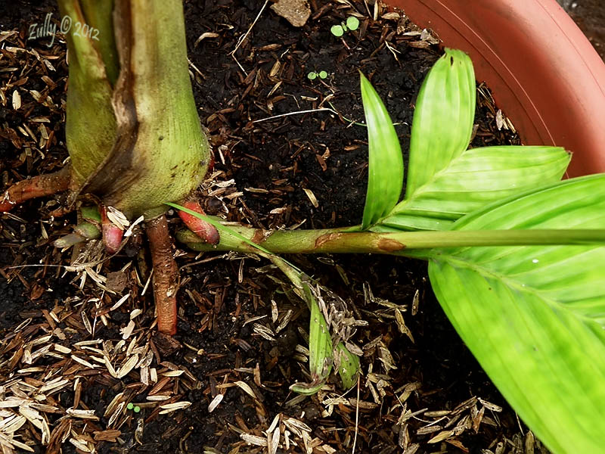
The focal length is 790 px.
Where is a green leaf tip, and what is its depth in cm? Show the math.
Location: (380, 158)
Edges: (361, 73), (383, 216)
Size in pixels = sqrt((383 - 361)^2 + (216 - 73)^2) = 145 px
Actual size ≈ 4.6 cm
Depth = focal length * actual size / size in pixels = 790 * 4.6 / 145 = 25.1 cm
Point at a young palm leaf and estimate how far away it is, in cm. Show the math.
Location: (477, 184)
Edges: (382, 222), (565, 150)
Size in pixels = sqrt((565 - 382)^2 + (222 - 150)^2) = 197 px
Actual size ≈ 6.6 cm
Depth = focal length * actual size / size in pixels = 790 * 6.6 / 197 = 26.5 cm
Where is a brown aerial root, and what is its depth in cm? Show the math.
Location: (163, 274)
Edges: (159, 216), (171, 334)
Size in pixels = sqrt((171 - 159)^2 + (334 - 216)^2) = 119 px
Actual size ≈ 4.4 cm
Depth = focal length * actual size / size in pixels = 790 * 4.4 / 119 = 29.2 cm
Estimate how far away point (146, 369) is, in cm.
29.7
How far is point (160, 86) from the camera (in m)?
0.235
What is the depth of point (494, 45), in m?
0.325
